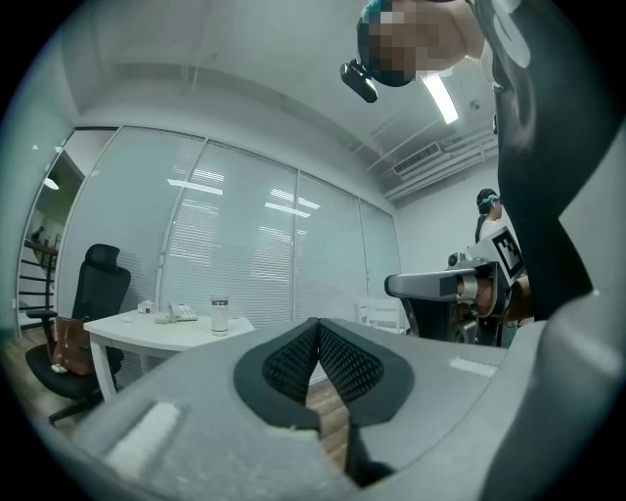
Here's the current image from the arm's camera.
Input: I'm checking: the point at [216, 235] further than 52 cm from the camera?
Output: Yes.
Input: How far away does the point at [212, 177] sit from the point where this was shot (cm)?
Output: 112
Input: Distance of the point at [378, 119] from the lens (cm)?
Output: 176
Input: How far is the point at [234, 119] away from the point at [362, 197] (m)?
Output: 2.12
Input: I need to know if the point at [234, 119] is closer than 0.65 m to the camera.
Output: No.
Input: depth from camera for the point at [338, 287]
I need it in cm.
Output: 166
